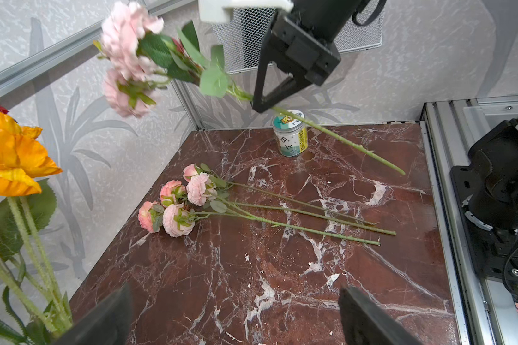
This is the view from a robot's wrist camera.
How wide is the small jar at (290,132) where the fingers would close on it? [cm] 8.1 centimeters
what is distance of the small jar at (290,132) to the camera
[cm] 52.7 centimeters
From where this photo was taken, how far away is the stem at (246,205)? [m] 0.511 meters
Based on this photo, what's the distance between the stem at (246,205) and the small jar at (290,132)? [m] 0.200 meters
